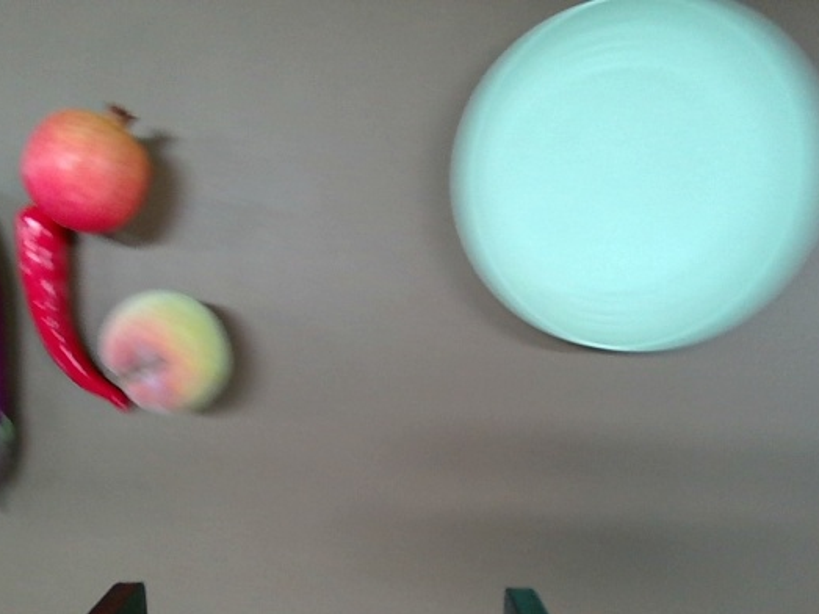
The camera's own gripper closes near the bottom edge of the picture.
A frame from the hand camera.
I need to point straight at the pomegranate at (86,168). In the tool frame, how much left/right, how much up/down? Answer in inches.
left by 6.6 inches / up by 6.6 inches
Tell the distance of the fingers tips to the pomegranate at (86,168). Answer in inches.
13.3 inches
